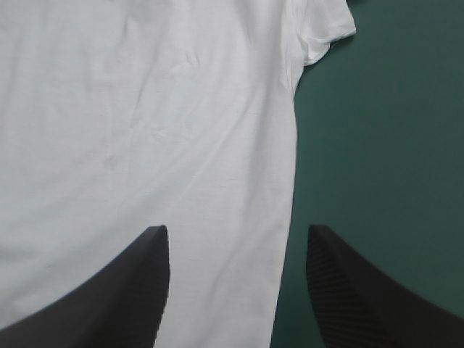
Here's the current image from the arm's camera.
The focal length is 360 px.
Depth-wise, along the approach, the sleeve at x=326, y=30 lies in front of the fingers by 0.24 m.
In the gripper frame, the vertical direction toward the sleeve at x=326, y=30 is up.
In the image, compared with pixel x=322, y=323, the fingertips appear higher.
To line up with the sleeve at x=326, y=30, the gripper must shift right.
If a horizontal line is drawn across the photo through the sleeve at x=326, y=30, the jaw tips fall below it.
